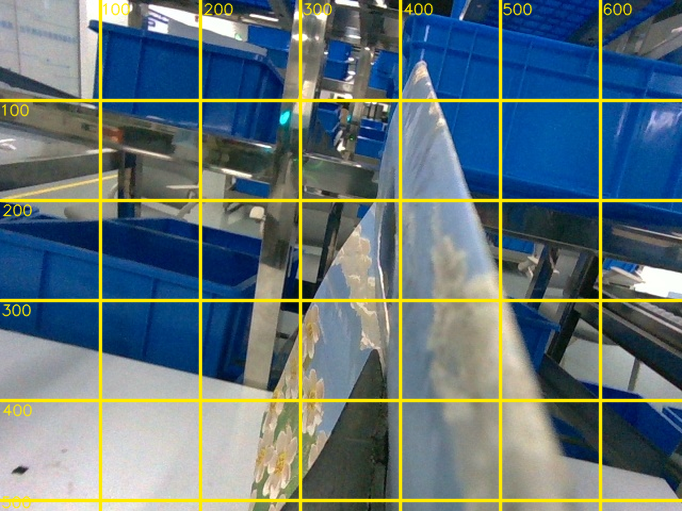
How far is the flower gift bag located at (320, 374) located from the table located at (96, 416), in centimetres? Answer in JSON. {"value_cm": 52.5}
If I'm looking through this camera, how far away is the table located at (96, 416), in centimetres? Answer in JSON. {"value_cm": 53.5}
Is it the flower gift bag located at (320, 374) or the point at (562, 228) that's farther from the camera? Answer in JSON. {"value": "point at (562, 228)"}
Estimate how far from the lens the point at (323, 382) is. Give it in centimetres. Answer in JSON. {"value_cm": 12.9}
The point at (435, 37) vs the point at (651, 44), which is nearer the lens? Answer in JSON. {"value": "point at (435, 37)"}
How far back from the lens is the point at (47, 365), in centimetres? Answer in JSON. {"value_cm": 59.8}
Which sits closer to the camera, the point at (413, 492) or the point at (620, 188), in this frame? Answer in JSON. {"value": "point at (413, 492)"}
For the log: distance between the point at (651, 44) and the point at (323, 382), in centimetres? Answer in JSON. {"value_cm": 110.9}
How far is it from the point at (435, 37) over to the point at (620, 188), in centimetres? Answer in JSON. {"value_cm": 27.6}
